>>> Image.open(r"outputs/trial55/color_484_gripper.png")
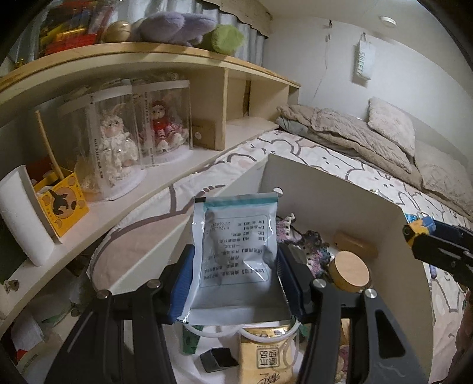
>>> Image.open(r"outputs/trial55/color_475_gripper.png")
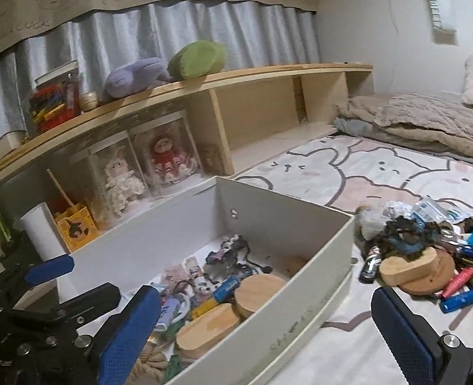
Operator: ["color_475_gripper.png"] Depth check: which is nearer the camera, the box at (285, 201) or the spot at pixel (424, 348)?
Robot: spot at pixel (424, 348)
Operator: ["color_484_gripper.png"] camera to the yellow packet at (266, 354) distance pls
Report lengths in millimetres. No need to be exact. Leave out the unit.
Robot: 127
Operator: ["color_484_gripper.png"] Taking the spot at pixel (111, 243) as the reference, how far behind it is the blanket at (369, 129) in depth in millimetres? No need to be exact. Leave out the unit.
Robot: 531
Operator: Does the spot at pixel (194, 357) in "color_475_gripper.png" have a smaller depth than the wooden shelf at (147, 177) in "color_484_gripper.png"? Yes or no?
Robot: yes
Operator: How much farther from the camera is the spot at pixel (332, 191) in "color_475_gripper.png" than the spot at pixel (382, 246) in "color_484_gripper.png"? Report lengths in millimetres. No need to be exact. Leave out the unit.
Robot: 327
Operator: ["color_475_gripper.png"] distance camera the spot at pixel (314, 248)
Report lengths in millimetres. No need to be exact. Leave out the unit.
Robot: 309
